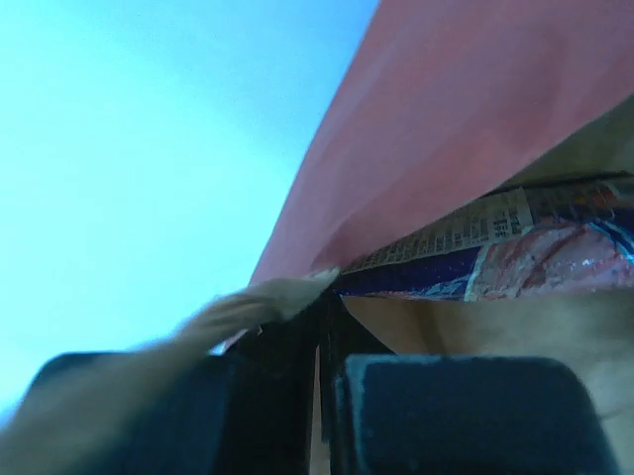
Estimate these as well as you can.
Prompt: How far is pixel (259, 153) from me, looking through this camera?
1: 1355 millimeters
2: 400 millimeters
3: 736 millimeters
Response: 2

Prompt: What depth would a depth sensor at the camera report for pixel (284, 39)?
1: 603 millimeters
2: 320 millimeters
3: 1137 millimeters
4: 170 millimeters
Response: 2

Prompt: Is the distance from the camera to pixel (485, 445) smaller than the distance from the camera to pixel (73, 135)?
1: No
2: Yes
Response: 2

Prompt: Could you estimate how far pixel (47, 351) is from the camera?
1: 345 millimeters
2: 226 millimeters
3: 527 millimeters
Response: 3

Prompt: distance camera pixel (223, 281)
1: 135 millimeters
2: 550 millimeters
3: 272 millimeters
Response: 2

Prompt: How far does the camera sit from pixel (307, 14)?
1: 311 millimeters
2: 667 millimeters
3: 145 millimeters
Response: 1

